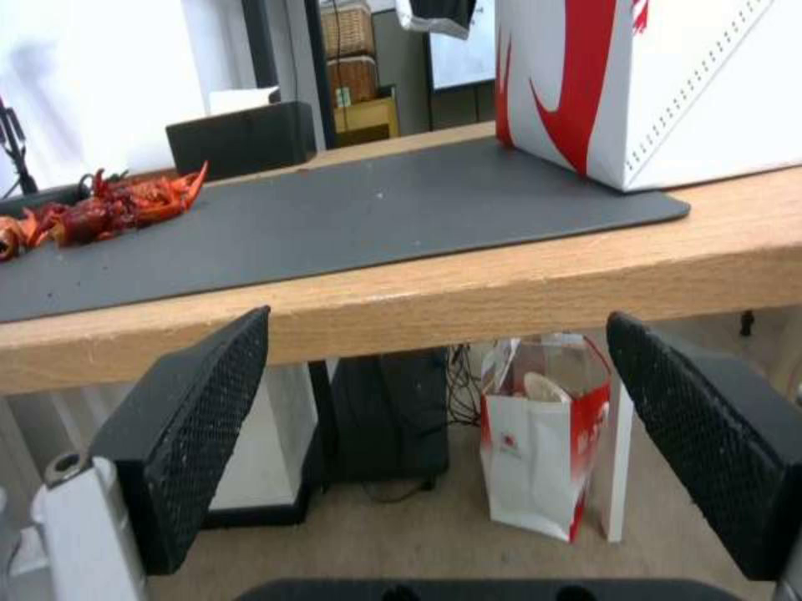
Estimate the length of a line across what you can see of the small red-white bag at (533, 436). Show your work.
Physical span ≈ 28.2 cm
Endpoints: (481, 435), (598, 438)
Span in pixels = √((598 − 481)² + (438 − 435)²) = 117 px
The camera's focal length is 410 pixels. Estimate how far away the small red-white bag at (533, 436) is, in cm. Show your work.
Depth = focal length × physical span / span in pixels = 410 × 28.2 / 117 = 98.8 cm
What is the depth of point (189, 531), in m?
0.08
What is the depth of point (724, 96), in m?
0.24
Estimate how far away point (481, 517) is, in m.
1.13
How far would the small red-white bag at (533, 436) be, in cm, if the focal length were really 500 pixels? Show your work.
Depth = focal length × physical span / span in pixels = 500 × 28.2 / 117 = 120.5 cm
